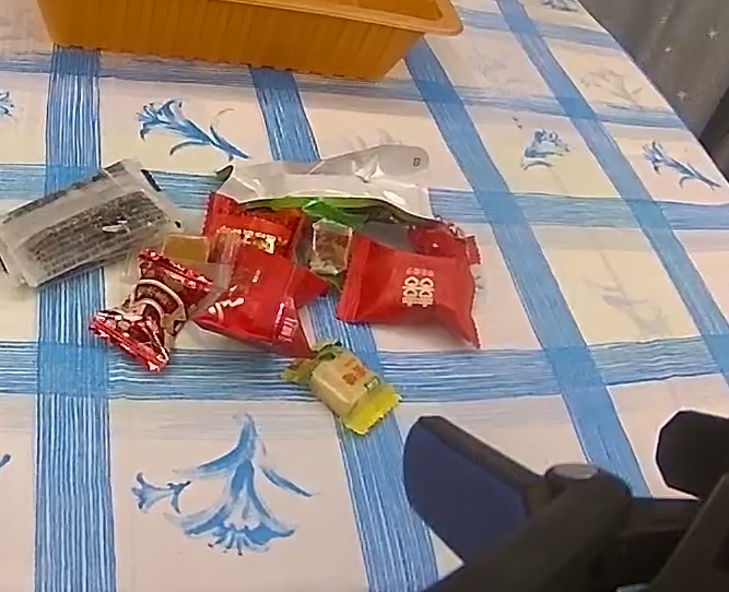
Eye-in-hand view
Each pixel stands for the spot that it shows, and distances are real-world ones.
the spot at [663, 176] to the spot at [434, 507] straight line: 47 cm
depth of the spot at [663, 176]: 54 cm
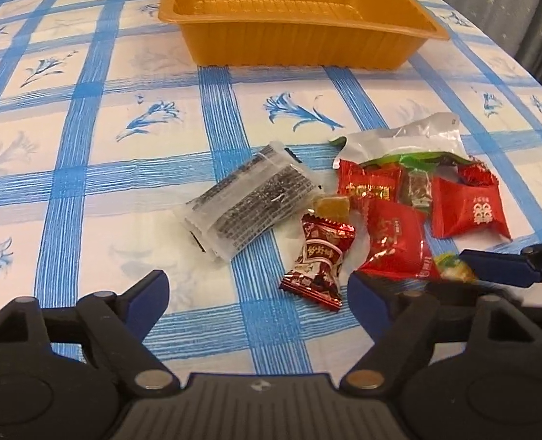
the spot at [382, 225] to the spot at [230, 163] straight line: 11 cm
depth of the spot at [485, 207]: 21 cm
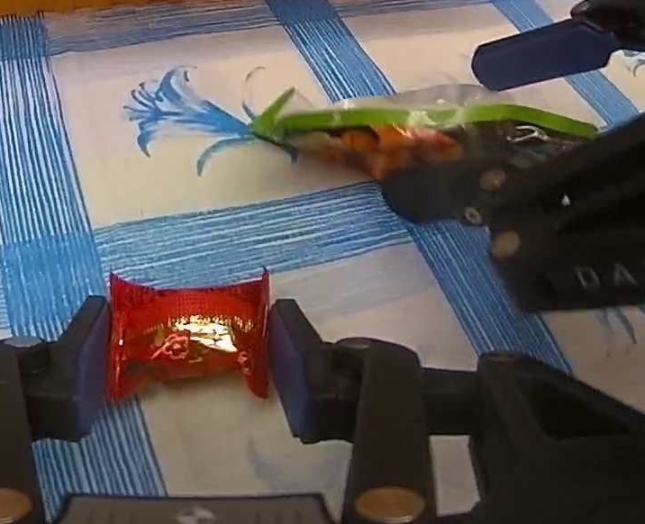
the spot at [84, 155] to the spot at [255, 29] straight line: 9 cm
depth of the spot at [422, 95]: 20 cm
